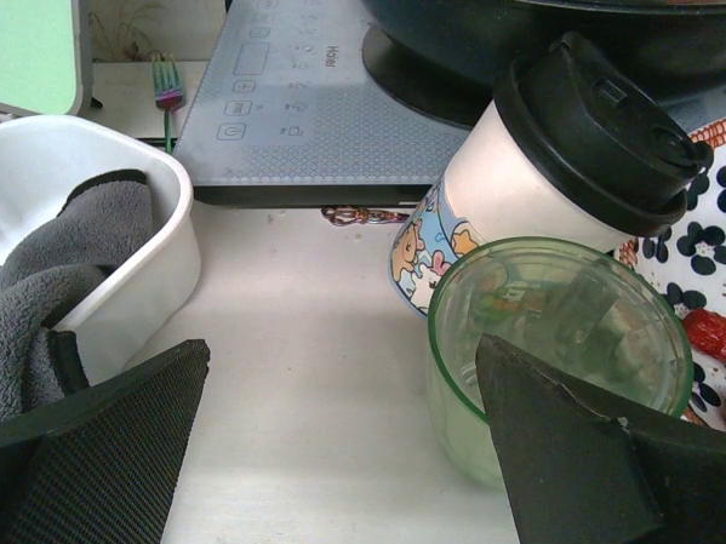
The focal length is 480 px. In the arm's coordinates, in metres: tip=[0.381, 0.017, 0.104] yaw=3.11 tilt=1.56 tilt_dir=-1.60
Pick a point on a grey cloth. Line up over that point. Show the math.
Grey cloth: pixel (13, 366)
Where the gripper would land: (341, 458)
Error right in the picture ≈ -0.105 m
Error up in the picture ≈ 0.001 m
Picture right, in the arm's axes = (cos(yaw), sin(yaw)) = (cos(3.11), sin(3.11)) = (-1.000, 0.032)
Picture up, in the arm's axes = (-sin(yaw), cos(yaw)) = (-0.032, -1.000)
Move = error right × picture right + error up × picture up = -0.105 × (-1.000, 0.032) + 0.001 × (-0.032, -1.000) = (0.105, -0.004) m
New position = tip + move = (0.381, 0.017) + (0.105, -0.004) = (0.486, 0.013) m
Distance to move = √(0.105² + (-0.004)²) = 0.105 m
Lined up to begin with (within 0.02 m)? 0.105 ≥ 0.02, so no
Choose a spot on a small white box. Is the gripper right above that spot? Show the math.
Small white box: pixel (16, 172)
Where the gripper would land: (341, 458)
Error right in the picture ≈ -0.204 m
Error up in the picture ≈ 0.167 m
Picture right, in the arm's axes = (cos(yaw), sin(yaw)) = (cos(3.11), sin(3.11)) = (-1.000, 0.032)
Picture up, in the arm's axes = (-sin(yaw), cos(yaw)) = (-0.032, -1.000)
Move = error right × picture right + error up × picture up = -0.204 × (-1.000, 0.032) + 0.167 × (-0.032, -1.000) = (0.199, -0.174) m
New position = tip + move = (0.381, 0.017) + (0.199, -0.174) = (0.580, -0.157) m
Distance to move = √(0.199² + (-0.174)²) = 0.264 m
Lined up (within 0.02 m)? 0.264 ≥ 0.02, so no
